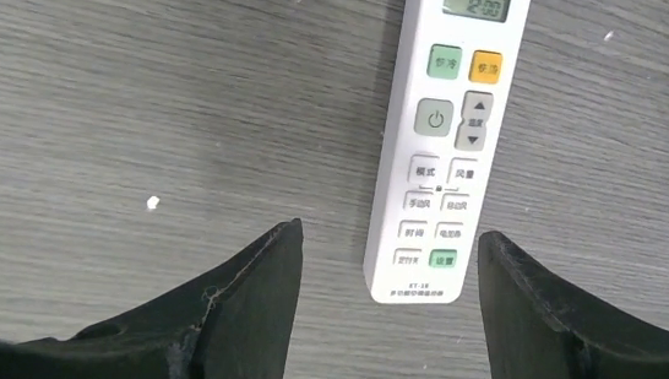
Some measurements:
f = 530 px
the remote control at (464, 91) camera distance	6.6 in
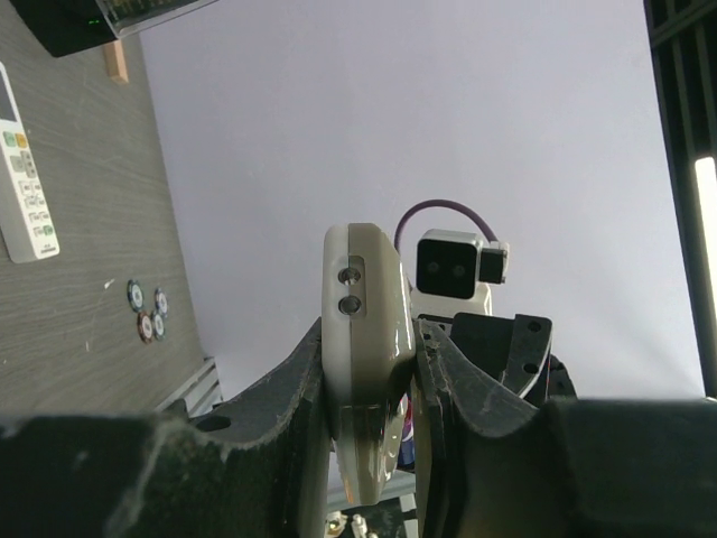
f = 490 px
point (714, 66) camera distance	86.1 in
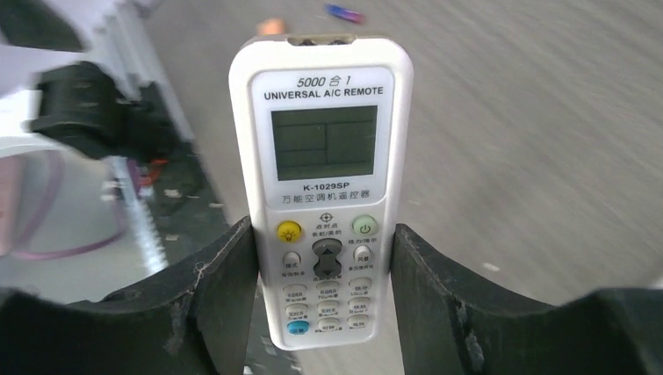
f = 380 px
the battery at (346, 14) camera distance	15.8 in
